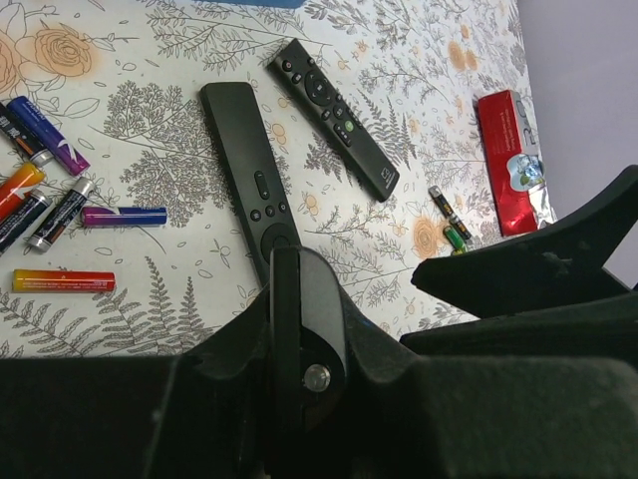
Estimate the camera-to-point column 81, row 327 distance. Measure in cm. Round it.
The depth is 20 cm.
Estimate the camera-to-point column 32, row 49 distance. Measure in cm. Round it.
The depth is 20 cm.
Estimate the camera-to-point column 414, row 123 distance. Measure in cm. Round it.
The depth is 42 cm.
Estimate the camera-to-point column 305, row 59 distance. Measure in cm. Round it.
The depth is 31 cm.
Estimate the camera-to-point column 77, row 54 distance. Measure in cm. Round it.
The depth is 21 cm.
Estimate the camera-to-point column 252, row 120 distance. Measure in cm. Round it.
The depth is 27 cm.
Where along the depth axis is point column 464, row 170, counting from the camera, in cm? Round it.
I'd estimate 47 cm.
